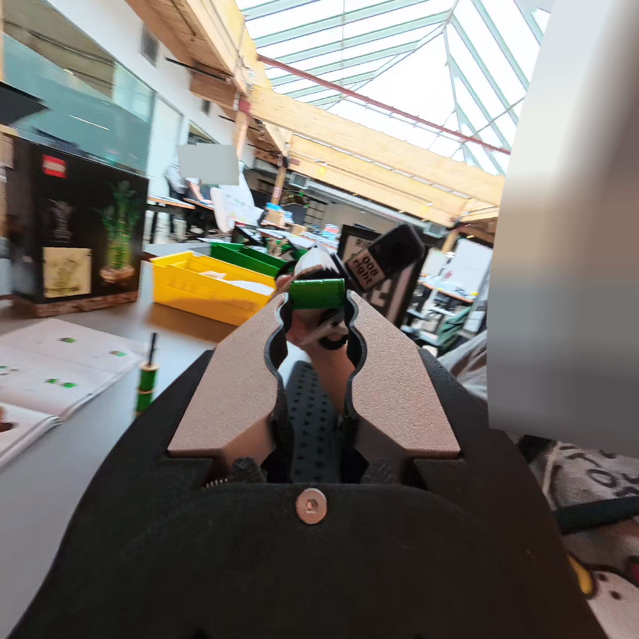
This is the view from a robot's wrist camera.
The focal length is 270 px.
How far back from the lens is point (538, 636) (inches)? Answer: Around 1.4 inches
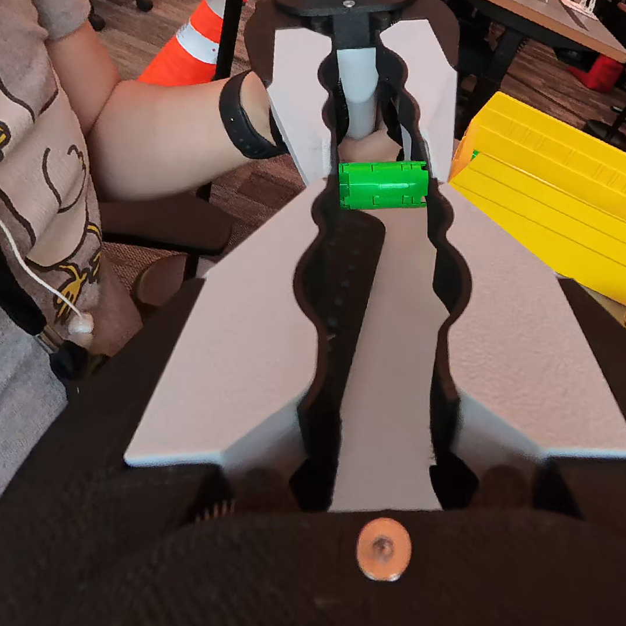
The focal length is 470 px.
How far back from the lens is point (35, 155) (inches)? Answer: Around 10.8 inches
